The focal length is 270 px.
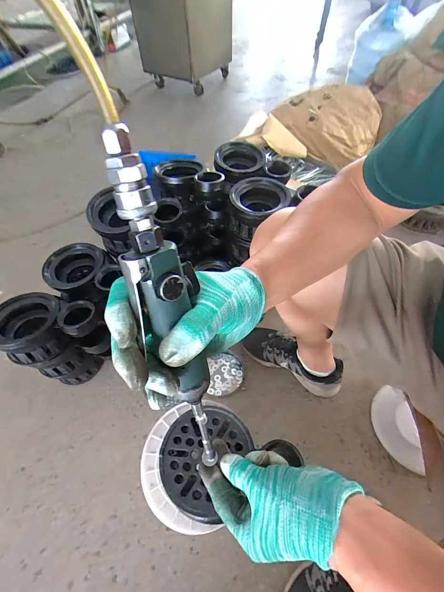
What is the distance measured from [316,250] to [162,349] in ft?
0.692

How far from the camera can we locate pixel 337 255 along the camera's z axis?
12.86 inches

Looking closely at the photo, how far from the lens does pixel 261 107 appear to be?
1867mm

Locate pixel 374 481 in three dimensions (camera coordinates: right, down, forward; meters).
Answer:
(0.353, 0.429, 0.623)

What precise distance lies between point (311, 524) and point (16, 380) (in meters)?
0.842

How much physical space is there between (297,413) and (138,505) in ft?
1.410

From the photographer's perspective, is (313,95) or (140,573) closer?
(140,573)

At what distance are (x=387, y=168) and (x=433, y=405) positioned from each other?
34.0cm

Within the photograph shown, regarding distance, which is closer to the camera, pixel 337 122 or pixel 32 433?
pixel 32 433

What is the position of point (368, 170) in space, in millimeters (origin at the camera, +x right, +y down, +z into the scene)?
(173, -148, 318)

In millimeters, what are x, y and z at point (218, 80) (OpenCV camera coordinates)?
(-27, -1604, 2002)

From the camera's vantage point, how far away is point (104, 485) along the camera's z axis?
0.621m

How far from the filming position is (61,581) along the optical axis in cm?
52.9

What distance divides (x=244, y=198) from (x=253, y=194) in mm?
25

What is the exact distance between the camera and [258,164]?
0.736 metres

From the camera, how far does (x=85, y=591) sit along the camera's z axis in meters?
0.519

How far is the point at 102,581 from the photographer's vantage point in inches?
20.76

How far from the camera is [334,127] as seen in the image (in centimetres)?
114.0

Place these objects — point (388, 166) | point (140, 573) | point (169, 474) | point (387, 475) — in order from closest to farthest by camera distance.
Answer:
point (388, 166)
point (169, 474)
point (140, 573)
point (387, 475)

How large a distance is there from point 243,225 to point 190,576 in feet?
2.449

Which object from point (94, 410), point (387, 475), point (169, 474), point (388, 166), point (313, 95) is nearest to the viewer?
point (388, 166)

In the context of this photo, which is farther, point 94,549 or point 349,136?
point 349,136

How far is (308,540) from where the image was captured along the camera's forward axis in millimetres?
216
